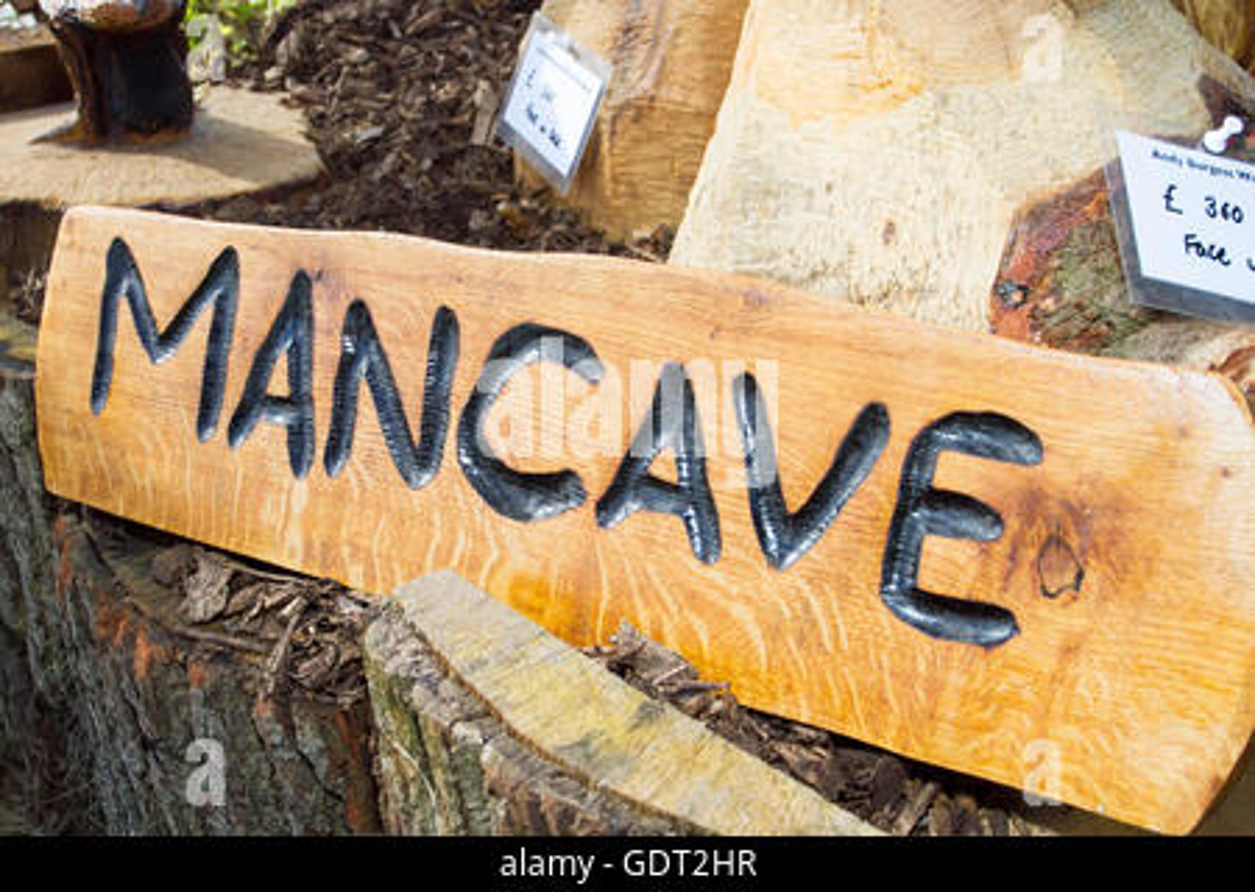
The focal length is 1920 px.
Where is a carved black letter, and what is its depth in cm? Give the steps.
Location: (952, 525)
Edge pixels: (930, 634), (969, 413)
Span in pixels = √((969 - 930)² + (634 - 413)²) = 224 px
Physical span ≈ 10.3 cm
Distance from the camera = focal length · physical span / span in pixels = 1920 · 10.3 / 224 = 88.3 cm
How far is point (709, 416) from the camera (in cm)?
93.0
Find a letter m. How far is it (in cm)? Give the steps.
Location: (174, 333)
Edge pixels: (104, 288), (224, 363)
Span in pixels = √((224 - 104)² + (363 - 288)²) = 142 px
Physical span ≈ 7.9 cm
Distance from the camera = focal length · physical span / span in pixels = 1920 · 7.9 / 142 = 106.8 cm
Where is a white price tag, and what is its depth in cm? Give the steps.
Location: (553, 101)
Edge pixels: (550, 179), (556, 29)
Span in pixels = √((556 - 550)² + (179 - 29)²) = 150 px
Physical span ≈ 10.3 cm
Distance from the camera = focal length · physical span / span in pixels = 1920 · 10.3 / 150 = 131.8 cm
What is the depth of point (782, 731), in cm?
91.4
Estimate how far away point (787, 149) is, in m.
1.04
